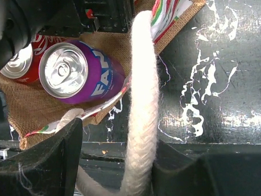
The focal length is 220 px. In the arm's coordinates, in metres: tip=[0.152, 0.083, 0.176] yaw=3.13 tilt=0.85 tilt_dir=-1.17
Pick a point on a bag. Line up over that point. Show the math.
Bag: pixel (36, 106)
Where the gripper would land: (157, 95)
Offset right in the picture: about -0.105 m
Offset up in the picture: about -0.004 m
Picture right, in the arm's axes = (cos(yaw), sin(yaw)) = (cos(3.13), sin(3.13)) = (-1.000, 0.012)
Picture up, in the arm's axes = (-sin(yaw), cos(yaw)) = (-0.012, -1.000)
Move = offset right * picture right + offset up * picture up = -0.105 * (-1.000, 0.012) + (-0.004) * (-0.012, -1.000) = (0.105, 0.003) m
Goal = tip + move = (0.152, 0.083) + (0.105, 0.003) = (0.257, 0.086) m
Distance to move = sqrt(0.105^2 + 0.003^2) = 0.105 m
Lined up already (within 0.02 m)? 0.105 >= 0.02, so no
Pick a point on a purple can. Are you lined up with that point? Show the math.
Purple can: pixel (78, 75)
Where the gripper would land: (157, 95)
Offset right in the picture: about -0.049 m
Offset up in the picture: about 0.029 m
Picture right, in the arm's axes = (cos(yaw), sin(yaw)) = (cos(3.13), sin(3.13)) = (-1.000, 0.012)
Picture up, in the arm's axes = (-sin(yaw), cos(yaw)) = (-0.012, -1.000)
Move = offset right * picture right + offset up * picture up = -0.049 * (-1.000, 0.012) + 0.029 * (-0.012, -1.000) = (0.049, -0.030) m
Goal = tip + move = (0.152, 0.083) + (0.049, -0.030) = (0.201, 0.053) m
Distance to move = sqrt(0.049^2 + (-0.030)^2) = 0.057 m
Lined up (within 0.02 m)? 0.057 >= 0.02, so no
